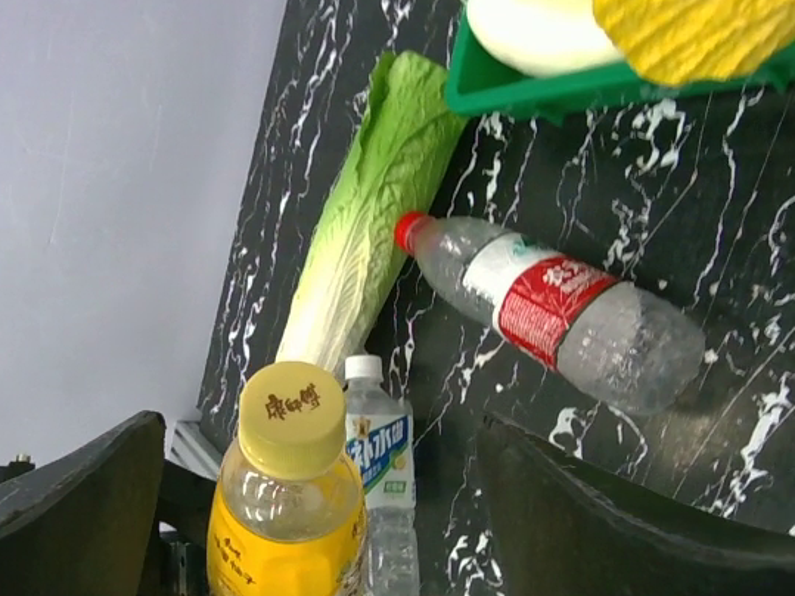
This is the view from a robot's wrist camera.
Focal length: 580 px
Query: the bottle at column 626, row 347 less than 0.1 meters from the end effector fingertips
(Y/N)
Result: N
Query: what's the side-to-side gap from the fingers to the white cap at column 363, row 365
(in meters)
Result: 0.030 meters right
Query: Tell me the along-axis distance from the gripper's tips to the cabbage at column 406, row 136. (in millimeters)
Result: 313 millimeters
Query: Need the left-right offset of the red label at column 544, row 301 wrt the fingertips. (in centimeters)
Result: 12.1 centimeters right
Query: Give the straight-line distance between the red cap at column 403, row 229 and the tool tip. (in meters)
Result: 0.314 meters
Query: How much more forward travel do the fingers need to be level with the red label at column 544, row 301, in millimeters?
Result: 144 millimeters
